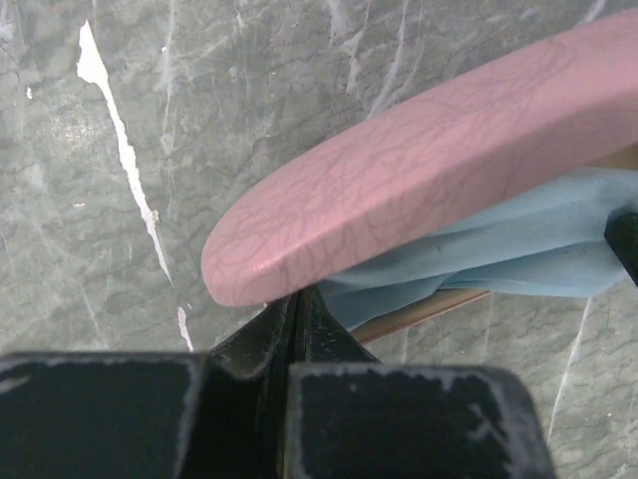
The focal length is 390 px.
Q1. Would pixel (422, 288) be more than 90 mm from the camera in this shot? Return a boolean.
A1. True

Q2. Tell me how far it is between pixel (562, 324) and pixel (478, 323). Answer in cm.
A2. approx 3.7 cm

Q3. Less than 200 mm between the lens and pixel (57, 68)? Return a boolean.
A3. True

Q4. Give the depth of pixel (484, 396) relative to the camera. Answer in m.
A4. Maybe 0.032 m.

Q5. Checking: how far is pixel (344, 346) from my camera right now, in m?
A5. The depth is 0.085 m.

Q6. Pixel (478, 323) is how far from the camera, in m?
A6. Maybe 0.166 m.

